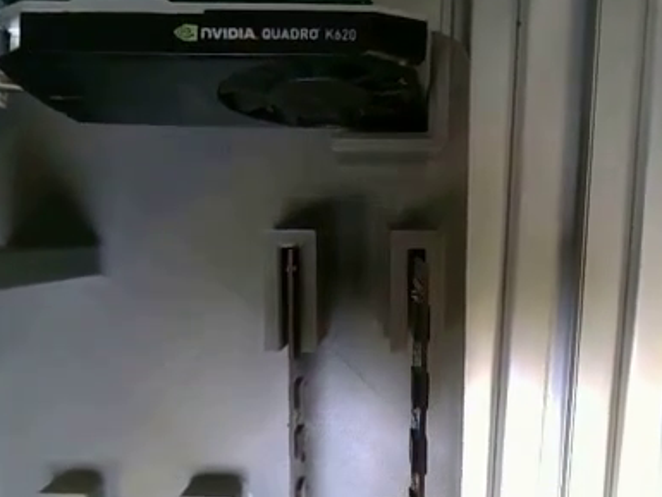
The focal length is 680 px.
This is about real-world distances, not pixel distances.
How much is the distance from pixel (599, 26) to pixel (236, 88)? About 116 millimeters
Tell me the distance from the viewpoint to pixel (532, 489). About 215 millimeters
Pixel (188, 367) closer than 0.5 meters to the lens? Yes
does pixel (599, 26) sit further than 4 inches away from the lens Yes
